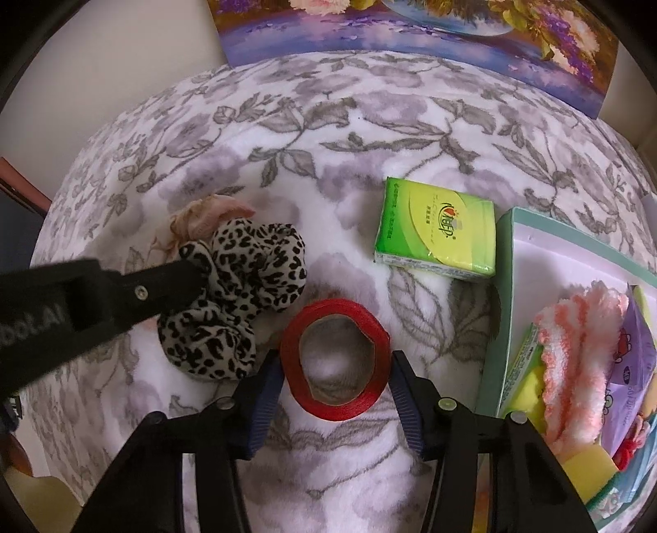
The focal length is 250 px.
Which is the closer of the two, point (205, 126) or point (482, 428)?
point (482, 428)

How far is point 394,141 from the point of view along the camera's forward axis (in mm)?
160

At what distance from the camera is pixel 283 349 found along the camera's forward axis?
114 millimetres

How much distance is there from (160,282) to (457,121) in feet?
0.765

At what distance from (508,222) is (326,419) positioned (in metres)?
0.136

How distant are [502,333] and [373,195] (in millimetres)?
109

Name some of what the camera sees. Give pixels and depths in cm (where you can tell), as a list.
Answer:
- pale green open box (506, 295): 9.9 cm
- cardboard core (336, 361): 12.8 cm
- fluffy pink-and-white towel (575, 353)

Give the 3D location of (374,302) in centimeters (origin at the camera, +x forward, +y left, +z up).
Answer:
(13.3, -2.2, -0.7)

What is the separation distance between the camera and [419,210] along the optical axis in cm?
11.7

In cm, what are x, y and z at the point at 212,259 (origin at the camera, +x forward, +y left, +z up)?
(10.8, 5.6, 1.4)

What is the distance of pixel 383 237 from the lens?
118 millimetres

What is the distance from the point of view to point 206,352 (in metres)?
0.099

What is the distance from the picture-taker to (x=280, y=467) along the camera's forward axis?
0.115m

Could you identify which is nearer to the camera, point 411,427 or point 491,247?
point 411,427

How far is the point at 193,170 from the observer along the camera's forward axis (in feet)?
0.550

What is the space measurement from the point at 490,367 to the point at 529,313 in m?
0.046

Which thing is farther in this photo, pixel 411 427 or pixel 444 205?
pixel 444 205

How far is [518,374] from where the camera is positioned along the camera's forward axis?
0.097m
